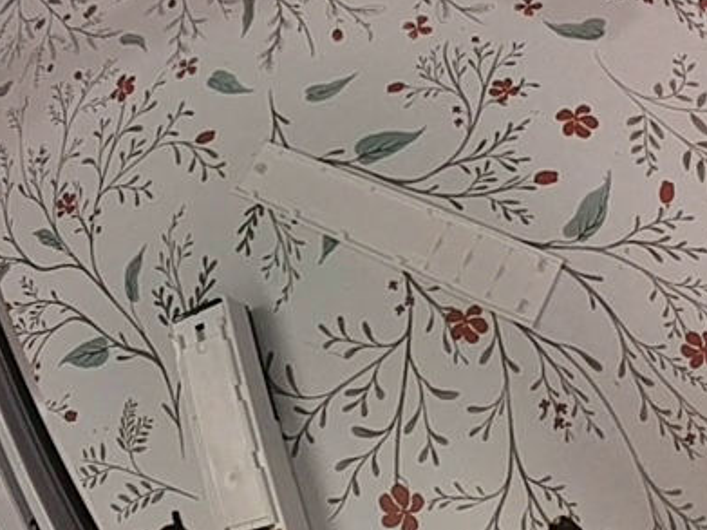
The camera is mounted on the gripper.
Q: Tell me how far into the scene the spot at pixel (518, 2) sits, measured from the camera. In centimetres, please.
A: Roughly 26.8 cm.
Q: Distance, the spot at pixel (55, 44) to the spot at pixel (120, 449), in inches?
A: Roughly 11.5 in.
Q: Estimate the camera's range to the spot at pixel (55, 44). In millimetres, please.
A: Roughly 386 mm.
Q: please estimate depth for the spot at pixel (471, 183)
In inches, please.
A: Roughly 9.7 in.
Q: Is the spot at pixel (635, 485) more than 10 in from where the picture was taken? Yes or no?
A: No.
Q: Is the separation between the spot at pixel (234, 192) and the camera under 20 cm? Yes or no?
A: No.
